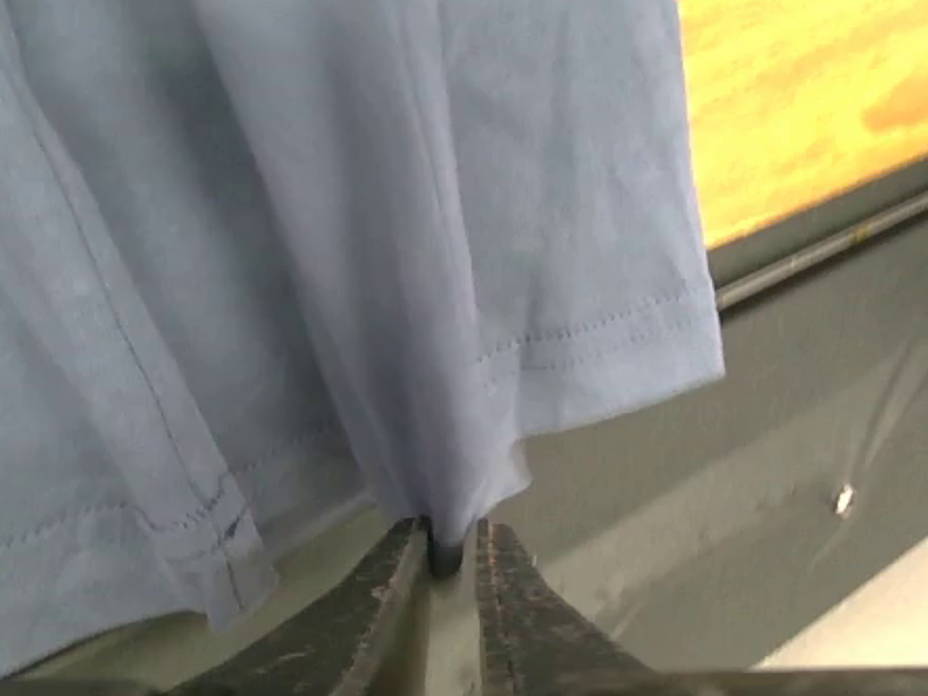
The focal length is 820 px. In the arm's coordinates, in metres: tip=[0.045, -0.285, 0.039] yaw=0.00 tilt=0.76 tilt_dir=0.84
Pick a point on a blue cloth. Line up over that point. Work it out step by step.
Blue cloth: at (221, 240)
Where the gripper would land: (432, 524)
Offset right in the picture ≈ -0.028 m
Offset up in the picture ≈ 0.053 m
Picture right, in the arm's axes = (cos(yaw), sin(yaw)) = (cos(0.00), sin(0.00)) = (1.000, 0.000)
Picture up, in the arm's axes = (-sin(yaw), cos(yaw)) = (0.000, 1.000)
Move = offset right × picture right + offset up × picture up = -0.028 × (1.000, 0.000) + 0.053 × (0.000, 1.000) = (-0.028, 0.053) m
Goal = tip + move = (0.045, -0.285) + (-0.028, 0.053) = (0.017, -0.232) m
Length of the move = √((-0.028)² + 0.053²) = 0.060 m
Lined up before the move (within 0.02 m)? 0.060 ≥ 0.02, so no
